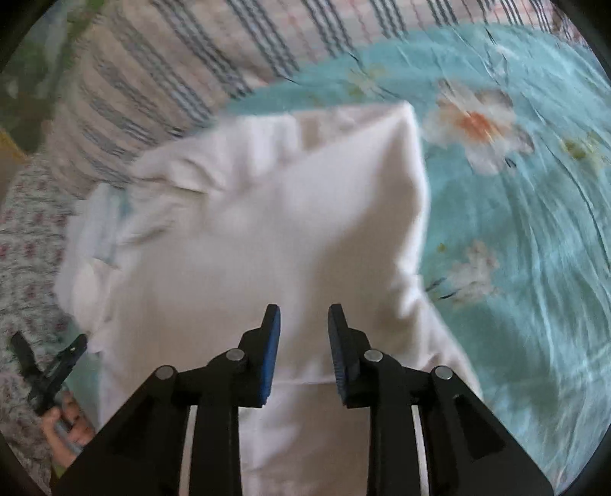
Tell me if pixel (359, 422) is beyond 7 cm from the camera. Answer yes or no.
Yes

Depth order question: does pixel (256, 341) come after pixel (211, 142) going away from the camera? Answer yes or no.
No

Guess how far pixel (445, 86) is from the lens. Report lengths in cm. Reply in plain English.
Somewhere near 14.8 cm.

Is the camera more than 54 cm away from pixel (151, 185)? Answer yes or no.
No

